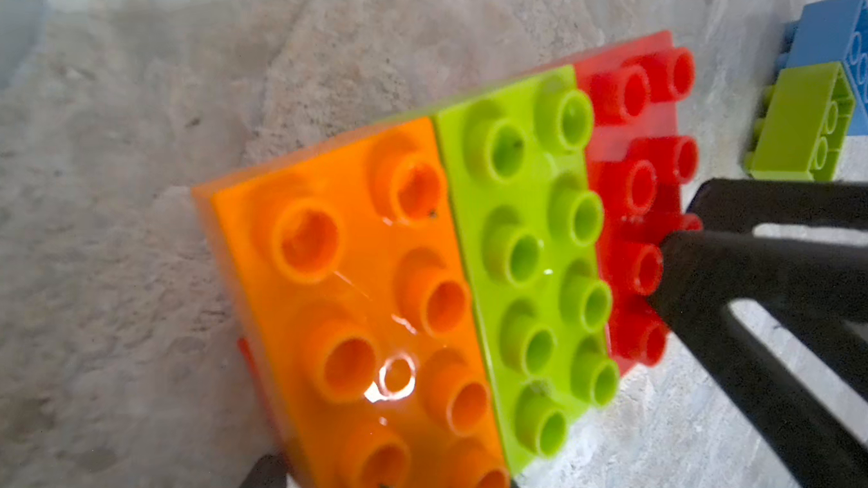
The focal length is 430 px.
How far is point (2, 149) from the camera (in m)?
0.07
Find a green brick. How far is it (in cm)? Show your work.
Location: (801, 129)
Edges: (766, 111), (846, 135)
Apparent size = √((846 - 766)² + (135 - 111)²) = 84 px
Physical size ≈ 3.8 cm
Depth = focal length × physical size / apparent size = 430 × 3.8 / 84 = 19.5 cm
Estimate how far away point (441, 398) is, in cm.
6.7
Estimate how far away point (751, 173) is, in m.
0.19
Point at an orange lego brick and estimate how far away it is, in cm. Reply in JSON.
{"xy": [377, 335], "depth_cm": 6.4}
